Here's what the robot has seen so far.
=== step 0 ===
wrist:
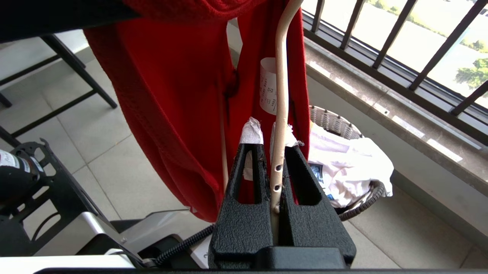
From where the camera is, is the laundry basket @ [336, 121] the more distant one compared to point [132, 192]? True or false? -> False.
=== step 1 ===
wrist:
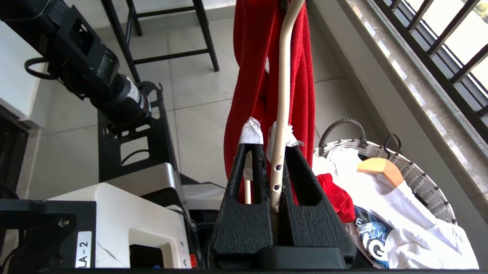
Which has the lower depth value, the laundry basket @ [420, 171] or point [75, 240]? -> Point [75, 240].
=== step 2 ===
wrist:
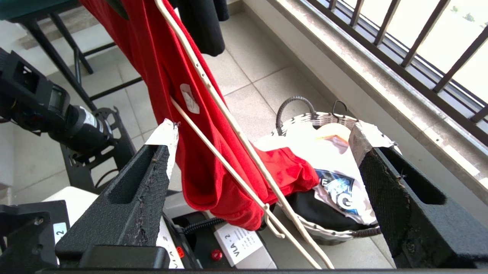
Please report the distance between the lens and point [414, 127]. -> 30.1 inches.
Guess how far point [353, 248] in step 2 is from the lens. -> 33.5 inches.
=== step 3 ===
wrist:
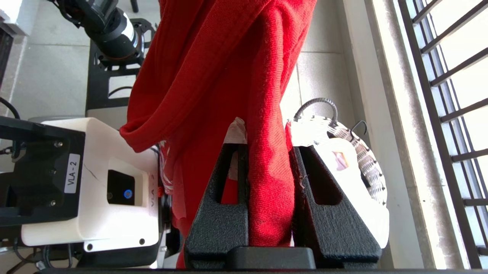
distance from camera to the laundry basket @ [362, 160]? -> 29.4 inches.
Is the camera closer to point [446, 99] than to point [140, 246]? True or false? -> False.
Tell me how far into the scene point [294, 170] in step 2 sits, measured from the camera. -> 23.8 inches.
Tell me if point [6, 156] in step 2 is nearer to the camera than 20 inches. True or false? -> False.
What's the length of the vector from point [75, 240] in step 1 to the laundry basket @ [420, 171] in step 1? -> 28.6 inches.
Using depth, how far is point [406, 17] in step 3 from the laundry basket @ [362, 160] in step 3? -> 23.5 inches.
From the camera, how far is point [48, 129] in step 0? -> 46.2 inches.
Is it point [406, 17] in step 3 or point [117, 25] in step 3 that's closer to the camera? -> Point [117, 25] in step 3.
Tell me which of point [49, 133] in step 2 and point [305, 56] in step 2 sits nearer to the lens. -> Point [49, 133] in step 2.
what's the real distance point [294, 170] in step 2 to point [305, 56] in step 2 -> 29.5 inches.
